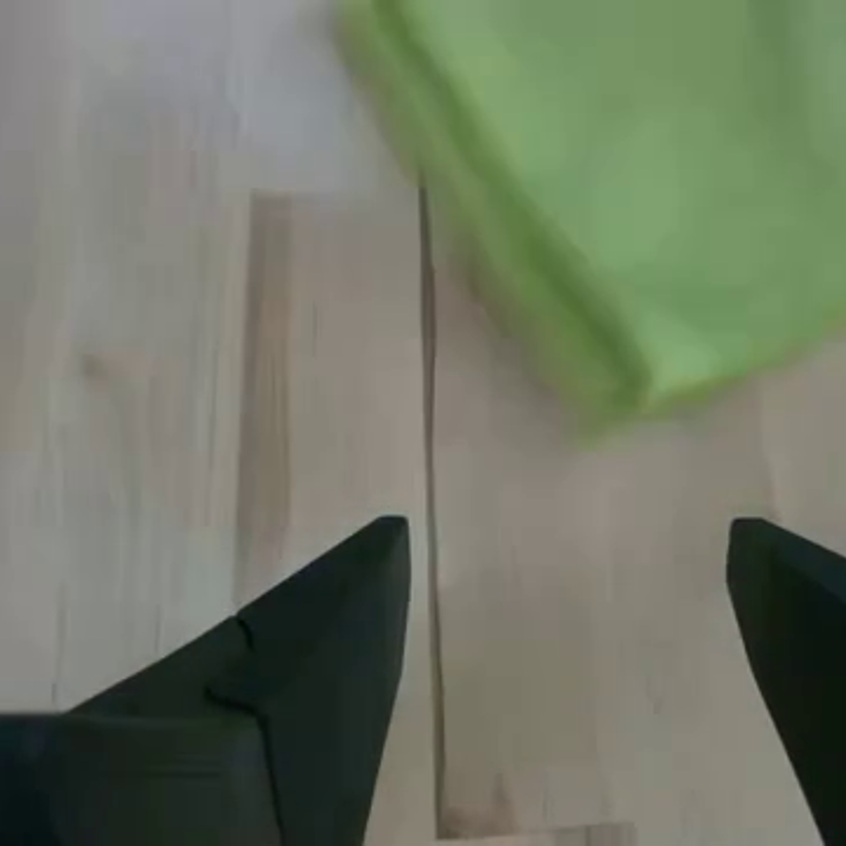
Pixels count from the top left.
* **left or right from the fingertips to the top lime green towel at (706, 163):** right
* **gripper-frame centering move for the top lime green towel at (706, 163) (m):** right: 0.038, then up: 0.049
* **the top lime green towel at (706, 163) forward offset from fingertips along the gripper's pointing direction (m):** 0.115
